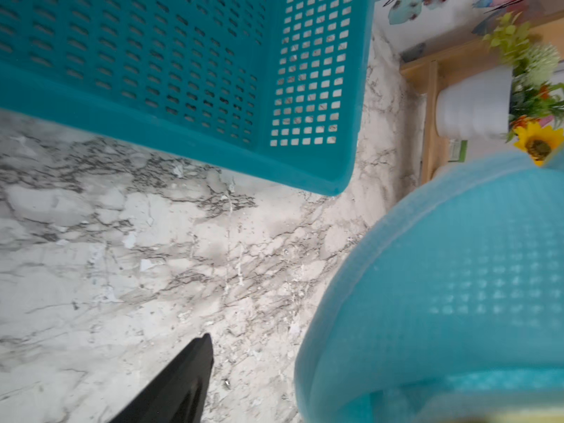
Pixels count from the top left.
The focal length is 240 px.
Operator: What side-to-side motion aligns the claw with the rigid teal basket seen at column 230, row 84 in m? Round it. Tell me briefly.
Robot: From here, 0.07 m to the left.
Operator: Work out whether, in its camera frame, the gripper shifts up or down to point straight at the rigid teal basket. Tell me briefly.
Robot: Up, as the camera sees it.
Operator: Teleop check — nudging the hand 0.1 m forward, would it still be short of the rigid teal basket? (Y/N)
Robot: Y
